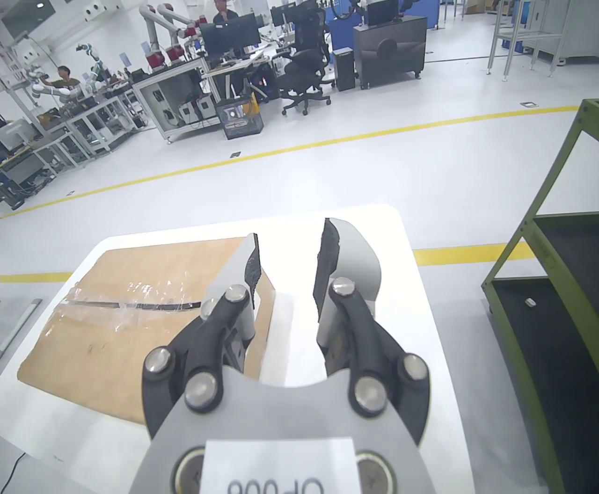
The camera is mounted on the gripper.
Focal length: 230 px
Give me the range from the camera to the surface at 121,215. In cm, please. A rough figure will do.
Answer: About 222 cm.
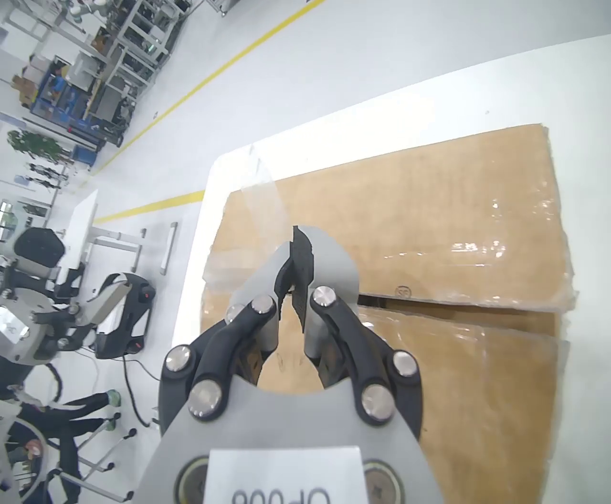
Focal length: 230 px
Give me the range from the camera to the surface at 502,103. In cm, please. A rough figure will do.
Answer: About 27 cm.
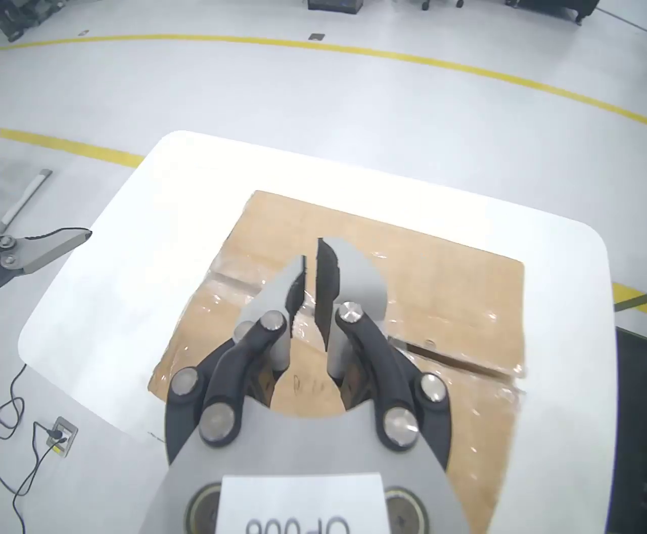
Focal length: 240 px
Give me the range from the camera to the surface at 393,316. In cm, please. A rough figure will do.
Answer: About 23 cm.
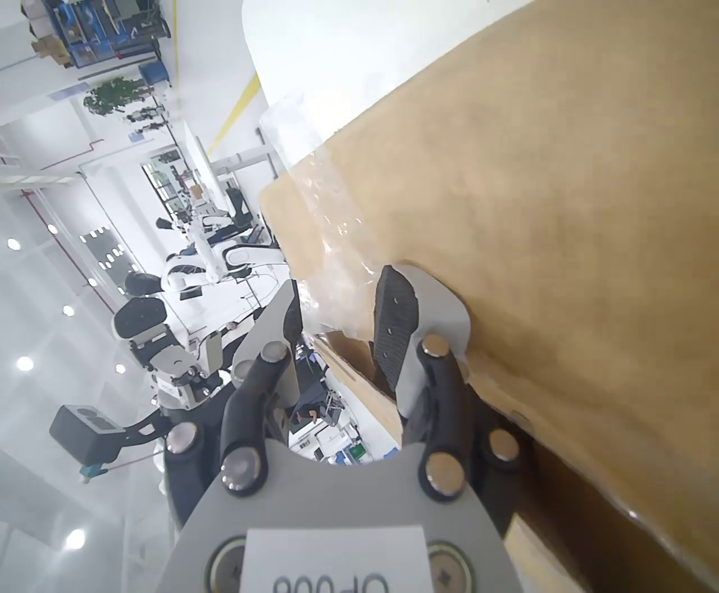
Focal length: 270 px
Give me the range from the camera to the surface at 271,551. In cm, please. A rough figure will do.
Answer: About 5 cm.
